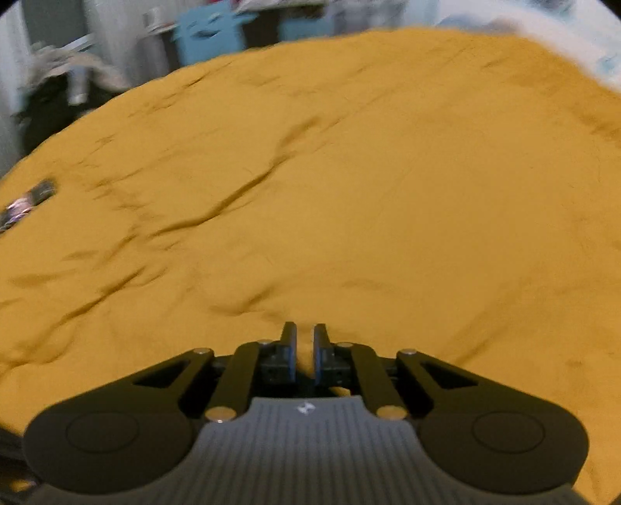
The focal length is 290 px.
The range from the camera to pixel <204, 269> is 221 millimeters.
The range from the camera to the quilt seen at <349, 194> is 265 millimeters.
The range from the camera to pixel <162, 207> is 275 millimeters.
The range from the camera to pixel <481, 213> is 242 millimeters.
